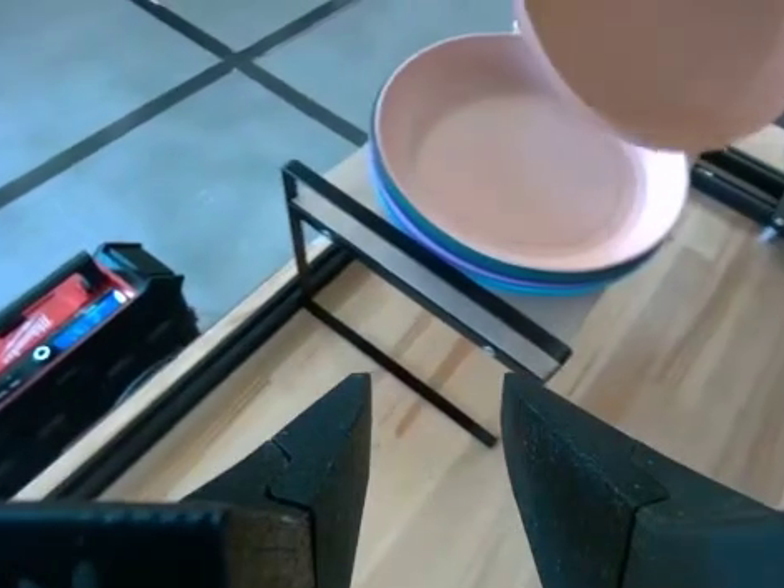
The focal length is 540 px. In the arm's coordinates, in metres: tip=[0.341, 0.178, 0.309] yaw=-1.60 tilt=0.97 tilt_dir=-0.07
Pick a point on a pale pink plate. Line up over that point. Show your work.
Pale pink plate: pixel (515, 172)
Going straight down, the gripper lands: below the image
Error right in the image ≈ 0.075 m
Error up in the image ≈ 0.220 m
Image right, in the arm's axes = (cos(yaw), sin(yaw)) = (cos(-1.60), sin(-1.60)) = (-0.029, -1.000)
Image up, in the arm's axes = (-sin(yaw), cos(yaw)) = (1.000, -0.029)
Move = error right × image right + error up × image up = 0.075 × (-0.029, -1.000) + 0.220 × (1.000, -0.029) = (0.218, -0.081) m
Target = tip + move = (0.341, 0.178) + (0.218, -0.081) = (0.559, 0.097) m
Distance to move = √(0.218² + (-0.081)²) = 0.233 m
Already lined up (within 0.02 m)? 0.233 ≥ 0.02, so no
